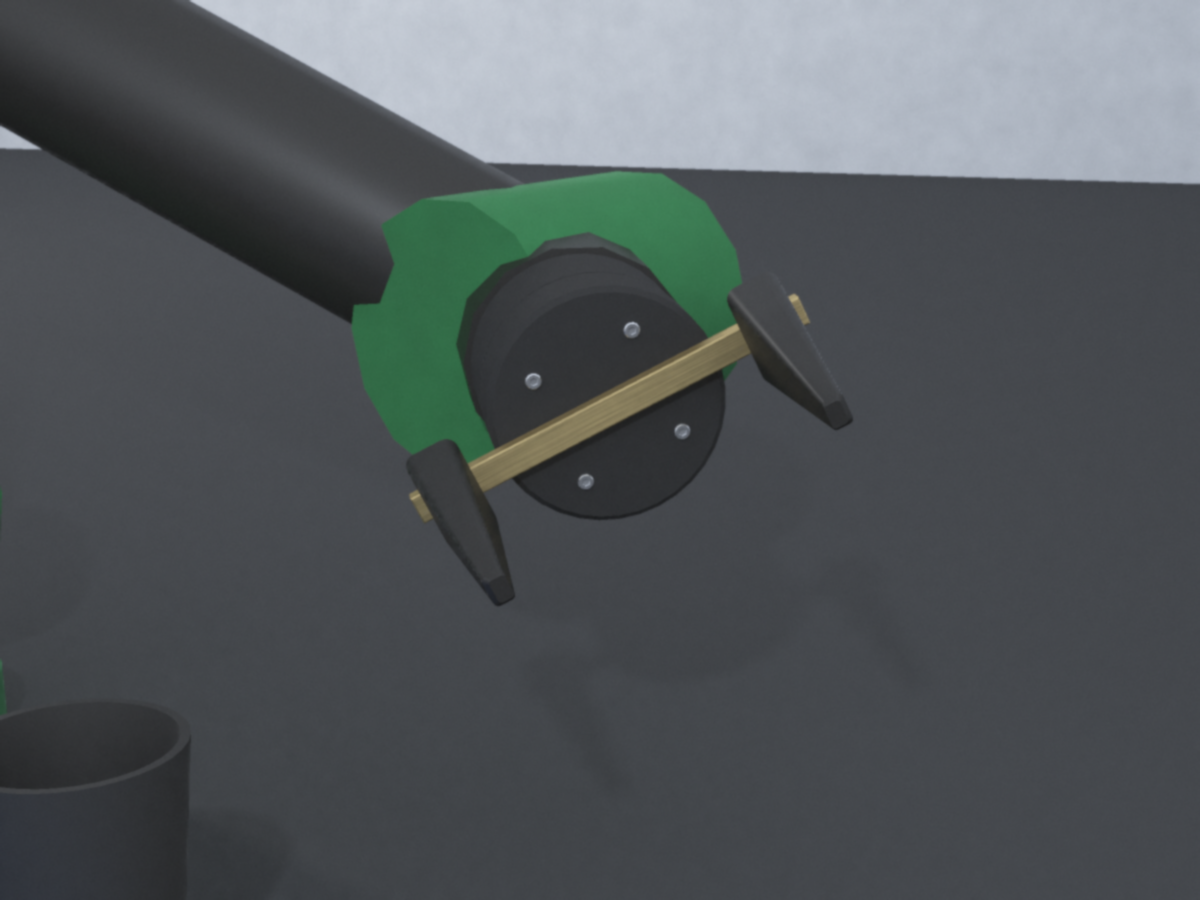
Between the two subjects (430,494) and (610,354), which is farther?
(610,354)

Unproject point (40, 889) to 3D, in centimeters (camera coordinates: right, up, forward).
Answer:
(-15.2, -11.9, 50.2)

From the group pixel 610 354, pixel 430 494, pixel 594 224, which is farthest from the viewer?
pixel 594 224

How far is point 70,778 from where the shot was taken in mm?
557

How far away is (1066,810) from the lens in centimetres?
71.8

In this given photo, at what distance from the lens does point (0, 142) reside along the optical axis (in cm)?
388.3

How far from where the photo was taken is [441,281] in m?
0.657

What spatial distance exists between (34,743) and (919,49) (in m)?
2.629

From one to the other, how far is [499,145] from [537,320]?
9.348 ft

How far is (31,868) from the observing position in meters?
0.500

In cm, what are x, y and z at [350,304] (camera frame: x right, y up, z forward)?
(-9.3, 5.4, 68.9)

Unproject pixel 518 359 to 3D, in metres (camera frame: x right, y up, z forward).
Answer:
(-0.025, 0.028, 0.564)

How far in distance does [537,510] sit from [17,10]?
0.525 metres

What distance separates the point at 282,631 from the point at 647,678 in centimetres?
19.7

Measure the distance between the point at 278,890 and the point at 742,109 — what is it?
2.604 meters

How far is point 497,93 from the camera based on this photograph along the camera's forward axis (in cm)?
333.7

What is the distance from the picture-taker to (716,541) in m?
1.070

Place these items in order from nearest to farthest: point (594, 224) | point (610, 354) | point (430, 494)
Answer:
1. point (430, 494)
2. point (610, 354)
3. point (594, 224)

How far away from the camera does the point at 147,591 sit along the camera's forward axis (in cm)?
100.0

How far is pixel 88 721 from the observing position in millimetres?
556

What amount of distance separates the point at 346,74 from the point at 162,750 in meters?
3.046
